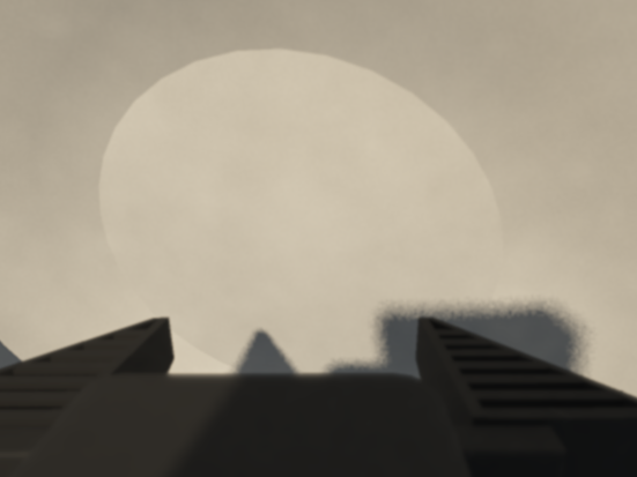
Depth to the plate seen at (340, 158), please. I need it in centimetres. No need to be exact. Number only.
13
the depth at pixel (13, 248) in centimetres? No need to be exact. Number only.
16
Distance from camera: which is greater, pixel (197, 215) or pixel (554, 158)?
pixel (197, 215)
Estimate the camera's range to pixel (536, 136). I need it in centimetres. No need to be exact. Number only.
11
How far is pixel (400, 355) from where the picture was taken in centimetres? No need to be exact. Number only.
17
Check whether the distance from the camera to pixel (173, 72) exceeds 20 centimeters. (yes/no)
no
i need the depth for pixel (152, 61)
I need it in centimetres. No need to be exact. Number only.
12
